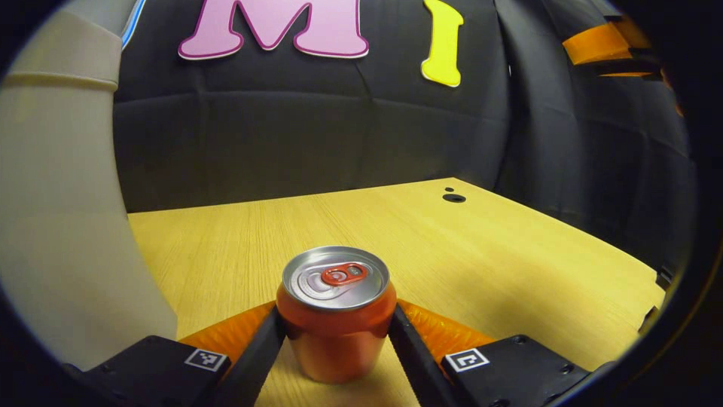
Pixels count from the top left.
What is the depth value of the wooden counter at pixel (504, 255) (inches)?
13.5 inches
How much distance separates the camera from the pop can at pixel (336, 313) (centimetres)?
9.9 centimetres
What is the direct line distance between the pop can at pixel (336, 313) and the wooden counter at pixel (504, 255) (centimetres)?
35.2 centimetres
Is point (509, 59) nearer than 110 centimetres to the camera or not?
yes
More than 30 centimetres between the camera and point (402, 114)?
yes
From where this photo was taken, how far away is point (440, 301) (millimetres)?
253 millimetres
